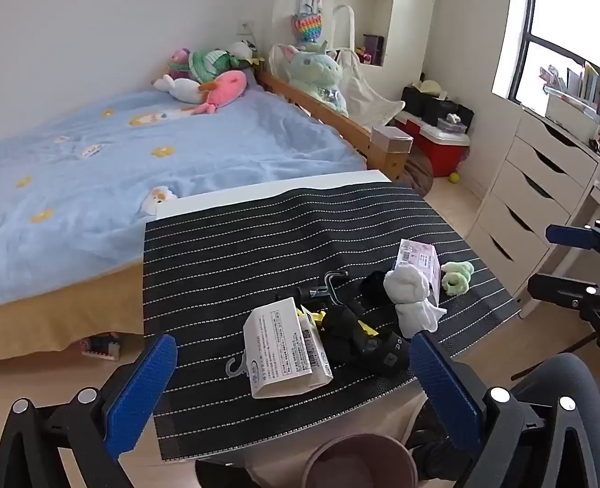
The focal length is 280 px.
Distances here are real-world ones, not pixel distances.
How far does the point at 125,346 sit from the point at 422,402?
0.842 metres

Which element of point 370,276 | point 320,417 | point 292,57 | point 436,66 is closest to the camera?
point 320,417

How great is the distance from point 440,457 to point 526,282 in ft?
2.518

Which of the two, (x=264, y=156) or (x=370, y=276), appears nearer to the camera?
(x=370, y=276)

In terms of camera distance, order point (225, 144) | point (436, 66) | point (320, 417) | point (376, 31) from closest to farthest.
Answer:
point (320, 417)
point (225, 144)
point (376, 31)
point (436, 66)

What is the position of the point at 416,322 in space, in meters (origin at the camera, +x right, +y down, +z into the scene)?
(0.106, 0.070, 0.234)

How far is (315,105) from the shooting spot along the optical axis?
2.502ft

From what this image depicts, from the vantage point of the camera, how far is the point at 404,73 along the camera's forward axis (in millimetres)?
1414

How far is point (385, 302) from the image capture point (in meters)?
0.272

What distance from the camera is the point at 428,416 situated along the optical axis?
22.09 inches

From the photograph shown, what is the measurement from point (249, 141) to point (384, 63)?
1168 mm

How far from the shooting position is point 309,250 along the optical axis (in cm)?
33.0

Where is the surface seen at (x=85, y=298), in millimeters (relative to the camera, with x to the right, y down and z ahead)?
(-423, 101, 431)

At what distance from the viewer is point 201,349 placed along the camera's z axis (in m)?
0.228

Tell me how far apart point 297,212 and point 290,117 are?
0.516 m

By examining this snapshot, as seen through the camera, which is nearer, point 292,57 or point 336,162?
point 336,162

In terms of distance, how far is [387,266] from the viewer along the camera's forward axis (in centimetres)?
32.0

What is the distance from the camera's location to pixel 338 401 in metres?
0.204

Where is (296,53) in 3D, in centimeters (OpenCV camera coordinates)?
(-1.2, -83.2, 102.7)

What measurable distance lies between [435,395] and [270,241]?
27.4 cm

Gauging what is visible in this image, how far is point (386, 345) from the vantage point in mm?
206

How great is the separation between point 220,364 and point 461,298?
27.4 centimetres

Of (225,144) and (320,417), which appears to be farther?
(225,144)
